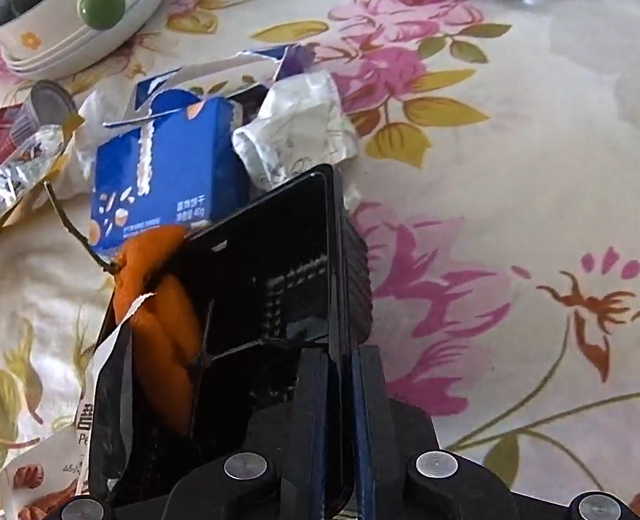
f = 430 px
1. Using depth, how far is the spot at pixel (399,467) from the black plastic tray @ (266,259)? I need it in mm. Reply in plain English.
It's about 96 mm.
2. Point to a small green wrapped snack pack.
I don't see any small green wrapped snack pack in this image.
